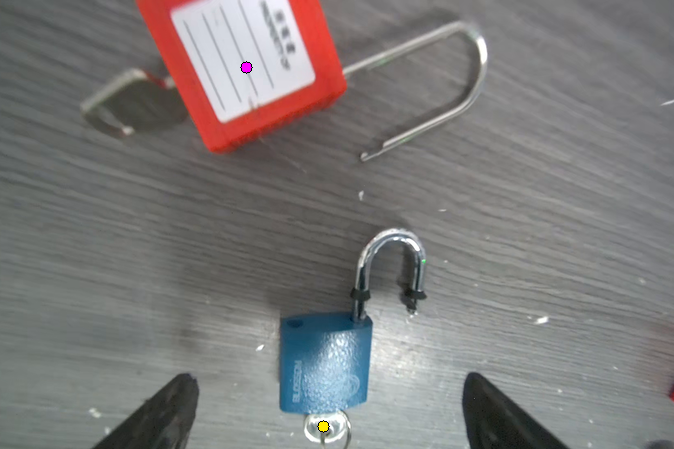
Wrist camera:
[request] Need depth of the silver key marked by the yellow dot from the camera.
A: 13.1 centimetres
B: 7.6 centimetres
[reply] A
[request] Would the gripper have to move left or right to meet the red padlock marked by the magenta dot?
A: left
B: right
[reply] A
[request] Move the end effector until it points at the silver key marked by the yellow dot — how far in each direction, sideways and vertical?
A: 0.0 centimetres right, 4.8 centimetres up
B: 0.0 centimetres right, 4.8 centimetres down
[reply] B
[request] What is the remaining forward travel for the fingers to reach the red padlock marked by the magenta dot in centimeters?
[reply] 2.6 centimetres.
